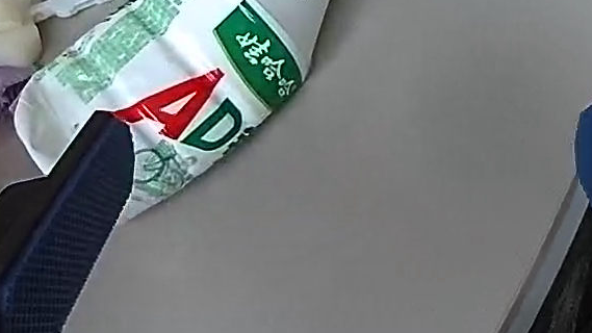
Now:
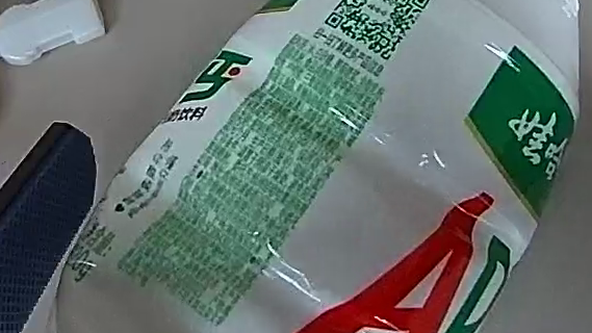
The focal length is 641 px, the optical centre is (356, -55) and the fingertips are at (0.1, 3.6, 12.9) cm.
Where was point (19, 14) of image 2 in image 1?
out of view
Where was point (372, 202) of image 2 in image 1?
[162, 59]
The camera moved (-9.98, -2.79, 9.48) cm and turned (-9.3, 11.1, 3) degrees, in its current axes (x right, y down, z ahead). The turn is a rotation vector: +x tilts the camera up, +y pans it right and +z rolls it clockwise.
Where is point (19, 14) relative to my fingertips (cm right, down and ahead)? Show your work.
In image 1: out of view, so can't triangulate
Depth ≈ 15.1 cm
Right of the camera ≈ -8.9 cm
Down from the camera ≈ 1.8 cm
Offset = (right, down, depth) − fingertips = (-8.9, 1.8, 15.1) − (0.1, 3.6, 12.9) = (-9.0, -1.8, 2.2) cm
If I closed now, would that point be between the fingertips? no
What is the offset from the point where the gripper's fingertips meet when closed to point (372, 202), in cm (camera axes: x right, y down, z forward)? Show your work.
In image 1: (162, 59)
Lens distortion: large, but it has little effect on this depth
With the camera's turn undone = (162, 59) rotated by (9.3, -11.1, -3) degrees = (25, -28)
Parallax in x = 25 − 372 = -347 px
Pixels from centre = 25 − 356 = -331 px
Depth = (focal length × move right − pixels from centre × move ahead) ÷ parallax = (641 × (-9.98) − (-331) × 9.48) ÷ (-347) = (-6397.18 − (-3137.88)) ÷ (-347) = -3259.3 ÷ (-347) = 9.4 cm
Right of the camera ≈ 0.3 cm
Down from the camera ≈ 4.0 cm
Offset = (right, down, depth) − fingertips = (0.3, 4.0, 9.4) − (0.1, 3.6, 12.9) = (0.2, 0.4, -3.5) cm
If I closed now, would that point be between the fingertips? maybe
